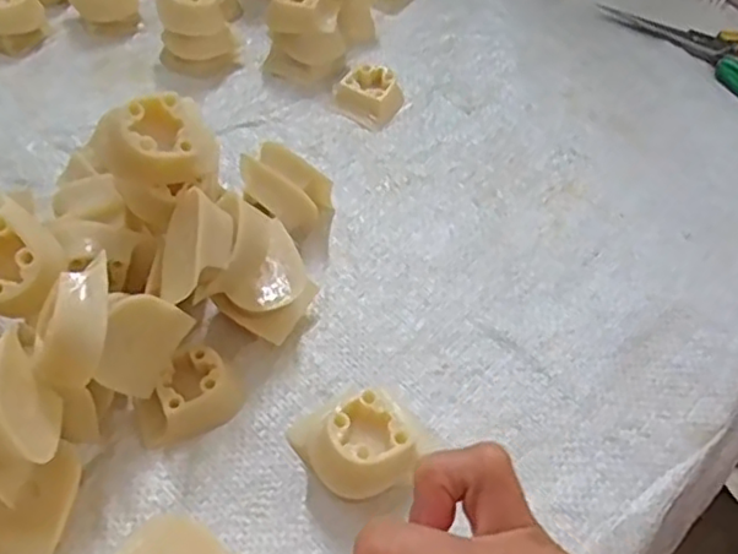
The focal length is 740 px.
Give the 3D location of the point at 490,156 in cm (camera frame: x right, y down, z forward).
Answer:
(7.2, -7.2, 43.8)

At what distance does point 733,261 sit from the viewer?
1.299ft

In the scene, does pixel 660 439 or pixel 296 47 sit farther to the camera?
pixel 296 47

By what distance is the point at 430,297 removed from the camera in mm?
371

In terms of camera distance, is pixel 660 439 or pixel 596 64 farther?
pixel 596 64

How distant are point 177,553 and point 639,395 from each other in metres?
0.216

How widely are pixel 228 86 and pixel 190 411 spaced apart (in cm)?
23.8

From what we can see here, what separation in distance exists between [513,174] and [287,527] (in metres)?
0.239

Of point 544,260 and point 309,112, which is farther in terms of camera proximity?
point 309,112

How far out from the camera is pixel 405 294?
1.219 feet

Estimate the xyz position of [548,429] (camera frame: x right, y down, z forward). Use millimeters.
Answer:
(80, 68, 329)

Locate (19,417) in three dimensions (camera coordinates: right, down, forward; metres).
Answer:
(-0.119, 0.048, 0.250)

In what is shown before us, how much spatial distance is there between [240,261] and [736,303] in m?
0.251

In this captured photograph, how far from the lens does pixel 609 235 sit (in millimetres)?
406

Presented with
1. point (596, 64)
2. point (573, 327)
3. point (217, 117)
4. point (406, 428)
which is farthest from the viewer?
point (596, 64)

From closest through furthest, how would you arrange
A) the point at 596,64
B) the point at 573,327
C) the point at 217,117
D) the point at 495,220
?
the point at 573,327 < the point at 495,220 < the point at 217,117 < the point at 596,64

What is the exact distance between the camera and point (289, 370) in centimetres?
33.9

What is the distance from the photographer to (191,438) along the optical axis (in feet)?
1.030

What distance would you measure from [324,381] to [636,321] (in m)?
0.158

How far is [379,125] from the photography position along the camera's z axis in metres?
0.451

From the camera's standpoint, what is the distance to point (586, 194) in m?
0.426

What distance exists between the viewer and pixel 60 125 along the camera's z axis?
42.7 cm

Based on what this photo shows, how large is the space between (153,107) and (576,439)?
233 millimetres
